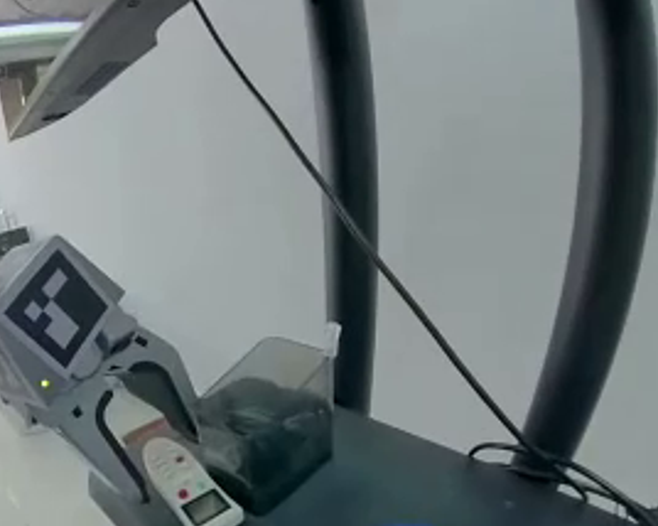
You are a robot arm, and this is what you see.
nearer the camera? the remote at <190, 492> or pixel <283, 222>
remote at <190, 492>
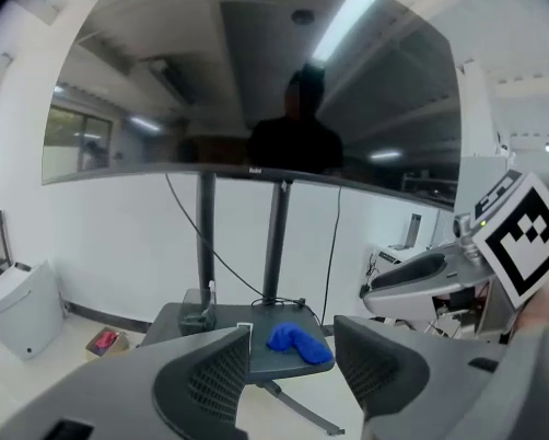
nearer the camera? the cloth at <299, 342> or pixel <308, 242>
cloth at <299, 342>
